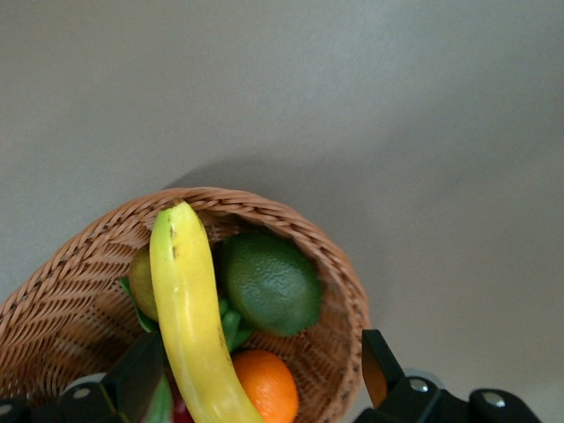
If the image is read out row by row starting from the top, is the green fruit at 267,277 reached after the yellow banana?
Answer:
no
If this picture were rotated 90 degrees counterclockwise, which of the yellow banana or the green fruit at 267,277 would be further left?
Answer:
the green fruit
